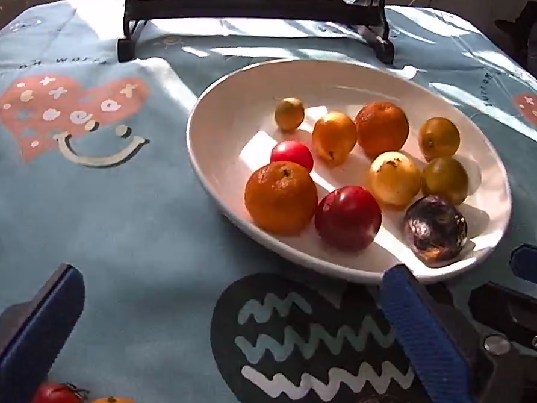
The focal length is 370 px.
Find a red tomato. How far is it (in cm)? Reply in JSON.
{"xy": [296, 152], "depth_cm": 24.8}
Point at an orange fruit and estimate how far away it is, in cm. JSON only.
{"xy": [279, 190], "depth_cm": 20.9}
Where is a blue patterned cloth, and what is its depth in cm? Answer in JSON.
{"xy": [242, 351], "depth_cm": 17.4}
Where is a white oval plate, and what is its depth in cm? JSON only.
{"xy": [232, 131], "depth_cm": 29.7}
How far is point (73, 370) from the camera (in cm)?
15.6
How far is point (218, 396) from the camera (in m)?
0.154
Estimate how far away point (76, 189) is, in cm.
25.2
